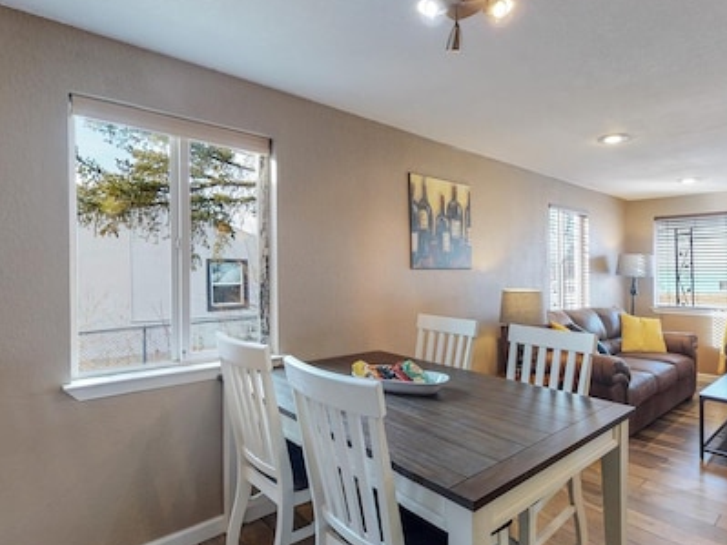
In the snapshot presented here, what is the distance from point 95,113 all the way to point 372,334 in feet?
5.91

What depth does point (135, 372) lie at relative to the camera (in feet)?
6.77

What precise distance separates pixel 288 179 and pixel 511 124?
1.49 metres

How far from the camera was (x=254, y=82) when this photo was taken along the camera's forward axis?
2353 millimetres

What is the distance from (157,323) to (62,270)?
45cm

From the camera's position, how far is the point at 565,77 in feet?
7.06

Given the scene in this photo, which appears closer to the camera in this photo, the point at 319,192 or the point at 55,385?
the point at 55,385

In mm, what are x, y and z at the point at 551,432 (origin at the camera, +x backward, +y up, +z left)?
(-1369, -512, -605)

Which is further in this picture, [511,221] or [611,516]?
[511,221]

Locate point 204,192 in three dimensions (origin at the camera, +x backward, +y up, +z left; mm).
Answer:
(-2309, 397, 778)

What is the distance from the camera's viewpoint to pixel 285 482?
1584mm

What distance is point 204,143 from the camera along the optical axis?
2.27 m

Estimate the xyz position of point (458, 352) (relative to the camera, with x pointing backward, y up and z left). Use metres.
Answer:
(-2.46, -0.45, -0.54)

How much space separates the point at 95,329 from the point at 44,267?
0.33m

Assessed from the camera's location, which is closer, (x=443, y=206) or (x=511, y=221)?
(x=443, y=206)

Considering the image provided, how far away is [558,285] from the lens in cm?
454

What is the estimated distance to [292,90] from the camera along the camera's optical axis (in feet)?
7.98

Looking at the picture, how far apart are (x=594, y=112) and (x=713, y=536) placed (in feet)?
7.58

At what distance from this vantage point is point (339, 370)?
2257mm

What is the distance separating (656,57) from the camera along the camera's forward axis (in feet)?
6.29

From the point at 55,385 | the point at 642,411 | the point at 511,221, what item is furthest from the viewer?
the point at 511,221

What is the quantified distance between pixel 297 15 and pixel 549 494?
6.08ft

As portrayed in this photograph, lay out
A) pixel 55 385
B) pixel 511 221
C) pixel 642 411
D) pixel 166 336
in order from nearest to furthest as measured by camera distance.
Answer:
1. pixel 55 385
2. pixel 166 336
3. pixel 642 411
4. pixel 511 221
